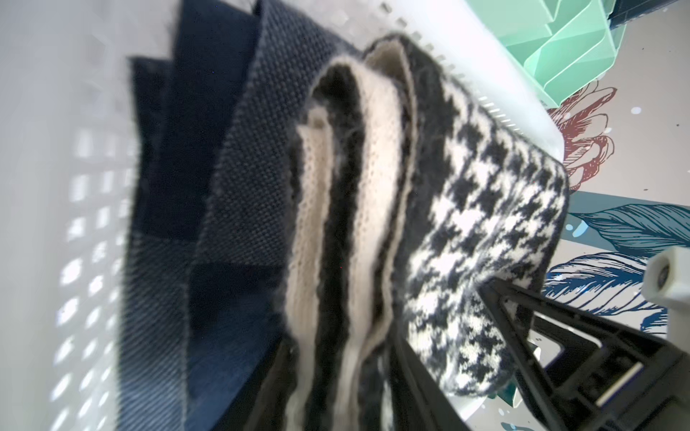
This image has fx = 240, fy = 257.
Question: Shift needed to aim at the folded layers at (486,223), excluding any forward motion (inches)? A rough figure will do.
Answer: Right 3 inches, up 1 inch

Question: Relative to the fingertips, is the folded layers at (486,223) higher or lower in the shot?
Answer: Higher

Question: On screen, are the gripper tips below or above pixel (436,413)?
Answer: Above

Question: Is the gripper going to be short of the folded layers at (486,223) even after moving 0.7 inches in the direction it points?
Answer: Yes

